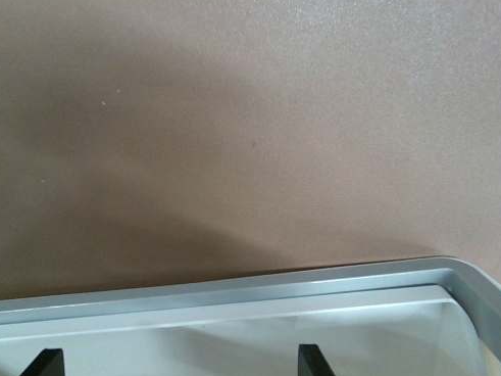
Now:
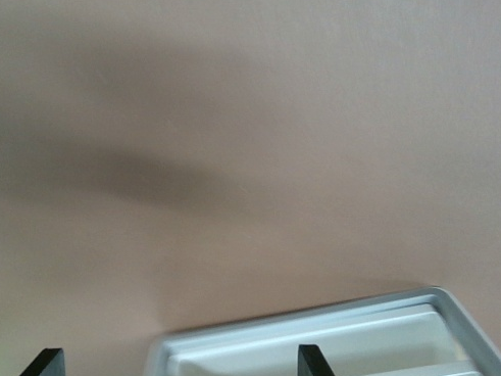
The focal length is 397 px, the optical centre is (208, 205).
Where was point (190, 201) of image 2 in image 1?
out of view
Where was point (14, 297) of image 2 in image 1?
out of view
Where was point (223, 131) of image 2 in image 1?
out of view
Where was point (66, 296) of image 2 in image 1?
out of view
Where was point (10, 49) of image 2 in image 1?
out of view
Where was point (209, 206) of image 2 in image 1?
[20, 25]
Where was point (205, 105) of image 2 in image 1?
out of view
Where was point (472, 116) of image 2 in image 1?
out of view
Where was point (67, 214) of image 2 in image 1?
out of view
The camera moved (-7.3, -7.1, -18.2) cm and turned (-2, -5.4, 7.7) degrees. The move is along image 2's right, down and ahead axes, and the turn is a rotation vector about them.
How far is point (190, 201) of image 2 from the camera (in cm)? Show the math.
Same point in image 1: out of view, so can't triangulate
Depth by eye: about 34.7 cm
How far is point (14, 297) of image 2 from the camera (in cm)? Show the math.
Same point in image 1: out of view, so can't triangulate
Depth by eye: about 41.2 cm
